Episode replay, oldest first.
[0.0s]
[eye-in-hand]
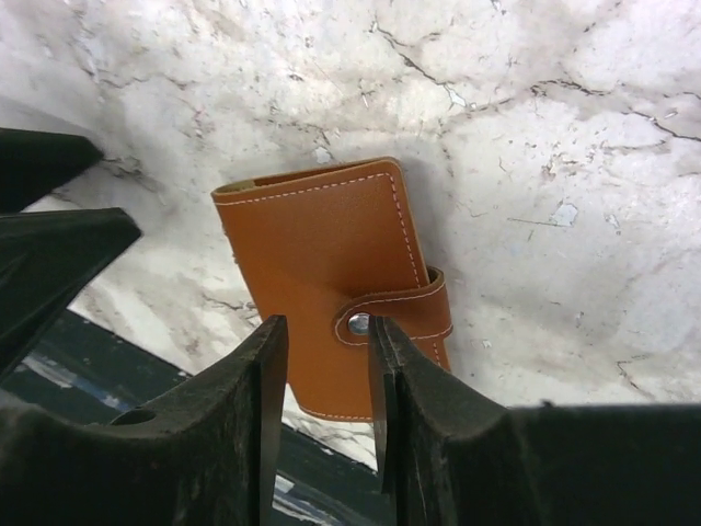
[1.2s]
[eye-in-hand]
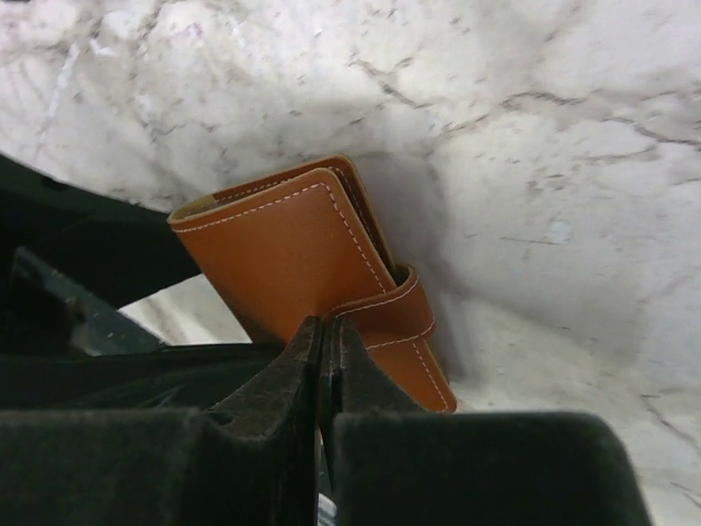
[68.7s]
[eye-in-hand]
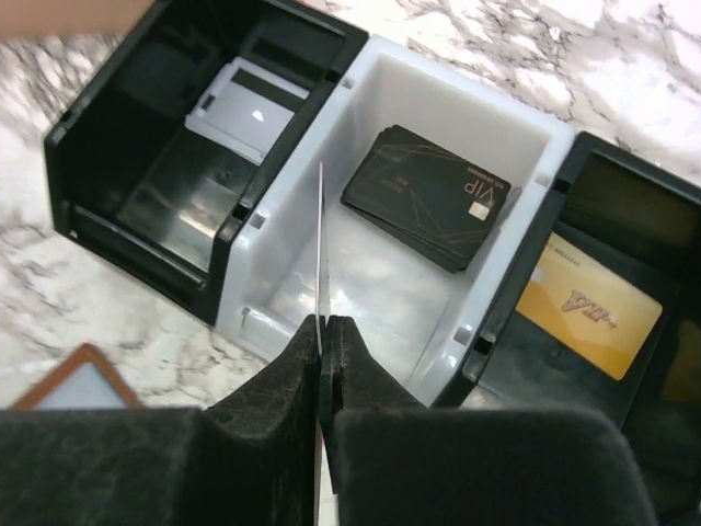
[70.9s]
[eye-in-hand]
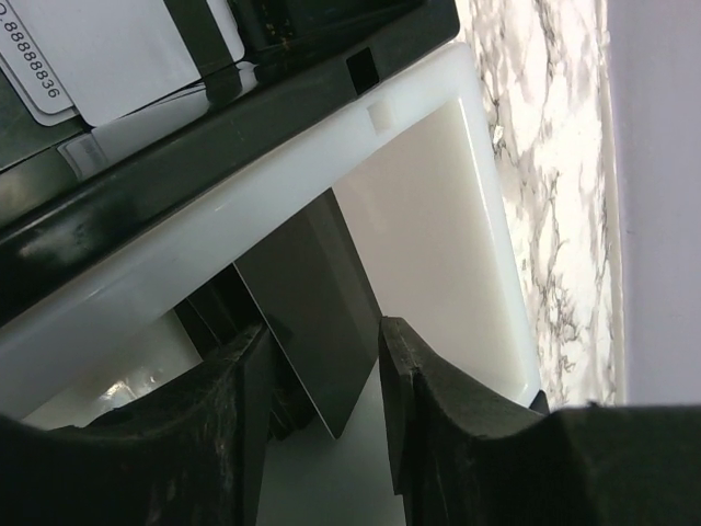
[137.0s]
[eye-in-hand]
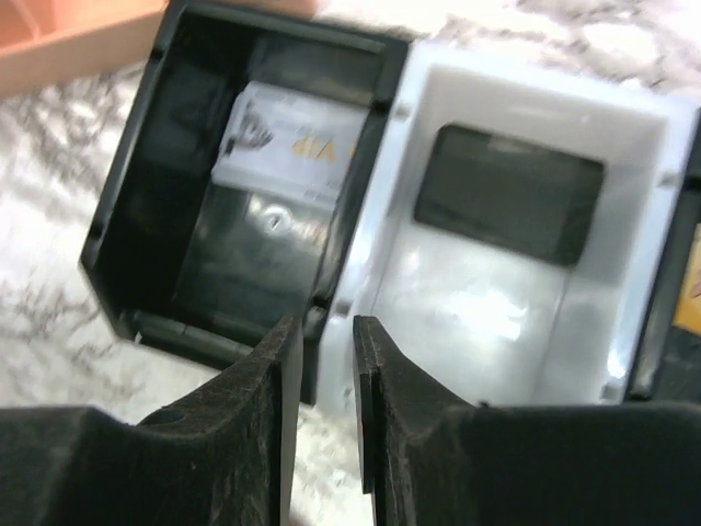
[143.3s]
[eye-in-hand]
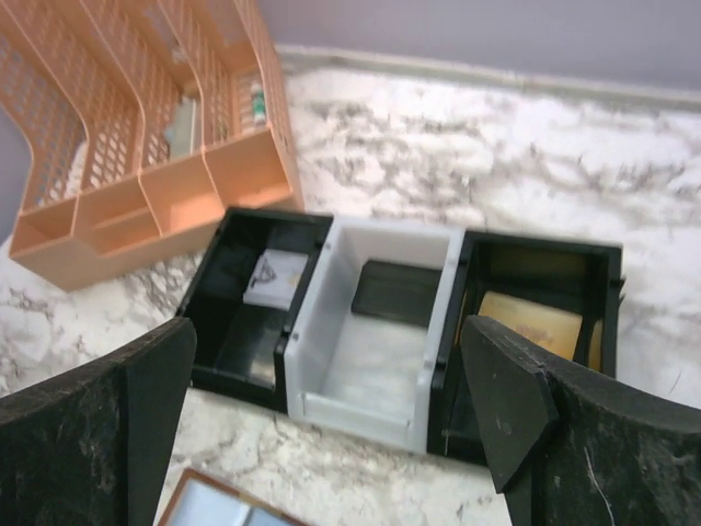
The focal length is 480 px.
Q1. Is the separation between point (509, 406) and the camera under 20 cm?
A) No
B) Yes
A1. B

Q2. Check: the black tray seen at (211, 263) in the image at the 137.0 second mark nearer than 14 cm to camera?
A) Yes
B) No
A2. B

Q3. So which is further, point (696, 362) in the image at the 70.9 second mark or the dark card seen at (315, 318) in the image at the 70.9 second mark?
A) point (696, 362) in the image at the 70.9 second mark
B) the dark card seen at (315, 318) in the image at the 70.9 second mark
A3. A

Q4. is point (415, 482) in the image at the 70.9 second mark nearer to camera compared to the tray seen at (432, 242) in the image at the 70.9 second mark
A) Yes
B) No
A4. A

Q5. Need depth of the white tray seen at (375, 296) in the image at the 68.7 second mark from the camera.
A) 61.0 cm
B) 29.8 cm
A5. B

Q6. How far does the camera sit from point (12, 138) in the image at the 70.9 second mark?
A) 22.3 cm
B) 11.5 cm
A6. B

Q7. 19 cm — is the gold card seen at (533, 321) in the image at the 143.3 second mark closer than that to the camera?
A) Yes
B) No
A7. B

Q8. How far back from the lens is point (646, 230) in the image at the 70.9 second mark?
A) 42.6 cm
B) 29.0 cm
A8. A

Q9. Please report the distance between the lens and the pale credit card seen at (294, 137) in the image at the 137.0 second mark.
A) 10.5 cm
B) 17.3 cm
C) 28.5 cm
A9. C

